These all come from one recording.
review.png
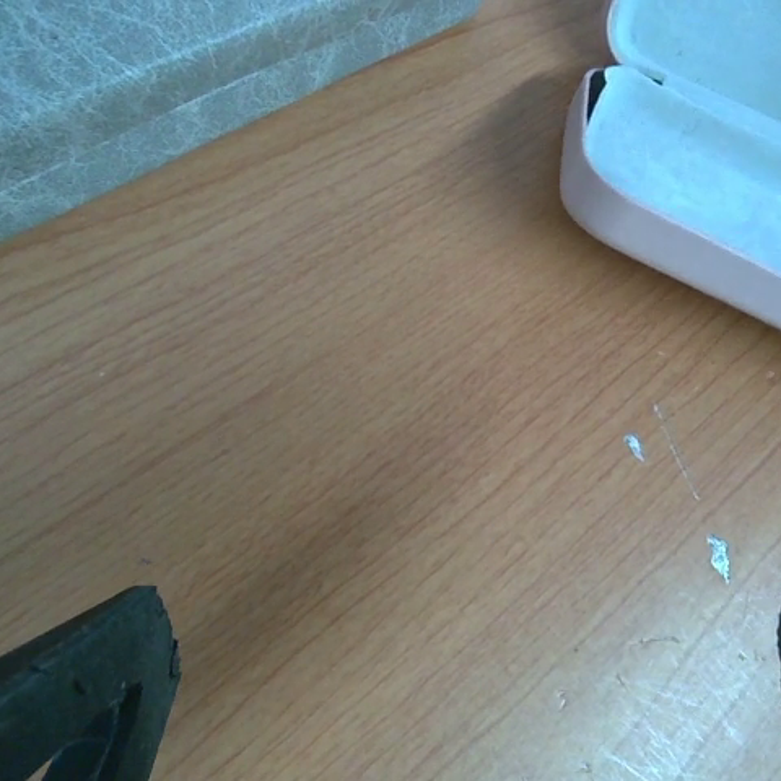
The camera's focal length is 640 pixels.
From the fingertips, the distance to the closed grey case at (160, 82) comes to 0.12 m.
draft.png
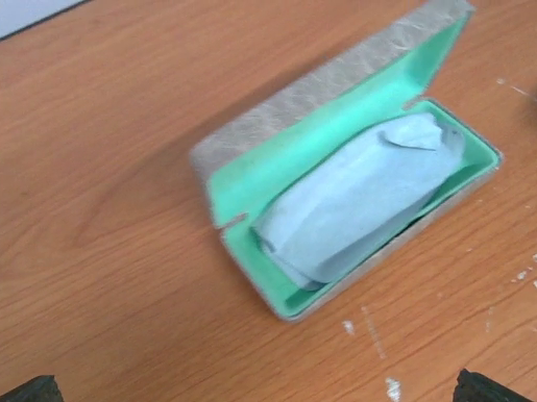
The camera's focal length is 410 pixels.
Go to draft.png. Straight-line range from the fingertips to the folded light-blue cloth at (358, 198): 0.18 m.
